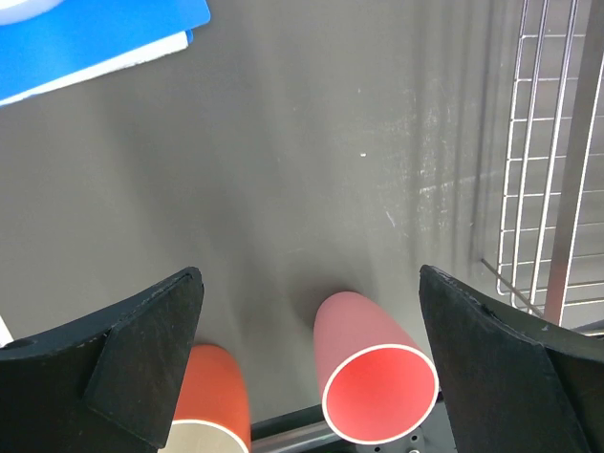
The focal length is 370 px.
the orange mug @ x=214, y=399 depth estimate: 0.255 meters
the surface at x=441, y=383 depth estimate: 0.123 meters
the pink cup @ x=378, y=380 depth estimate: 0.287 meters
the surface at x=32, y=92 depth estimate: 0.258 meters
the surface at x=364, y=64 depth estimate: 0.283 meters
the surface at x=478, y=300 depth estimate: 0.104 meters
